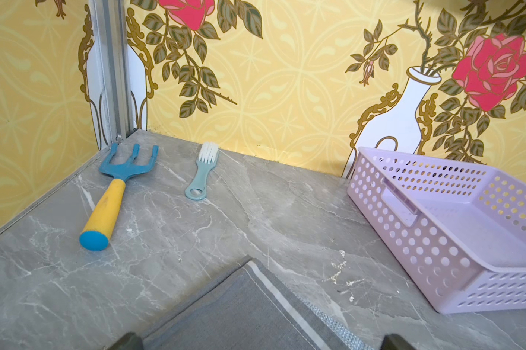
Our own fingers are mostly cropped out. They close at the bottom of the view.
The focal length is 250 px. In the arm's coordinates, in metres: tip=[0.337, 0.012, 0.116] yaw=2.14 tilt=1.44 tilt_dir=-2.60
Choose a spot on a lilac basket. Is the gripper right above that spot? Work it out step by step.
Lilac basket: pixel (479, 283)
Going straight down, the gripper lands: below the image
Offset right in the image ≈ 0.236 m
Offset up in the image ≈ 0.111 m
Image right, in the arm's axes = (cos(yaw), sin(yaw)) = (cos(2.14), sin(2.14)) = (-0.539, 0.842)
Image up, in the arm's axes = (-sin(yaw), cos(yaw)) = (-0.842, -0.539)
Move = offset right * image right + offset up * image up = 0.236 * (-0.539, 0.842) + 0.111 * (-0.842, -0.539) = (-0.221, 0.139) m
Target = tip + move = (0.337, 0.012) + (-0.221, 0.139) = (0.116, 0.151) m
Distance to move = sqrt((-0.221)^2 + 0.139^2) = 0.261 m
Lined up (within 0.02 m)? 0.261 >= 0.02, so no
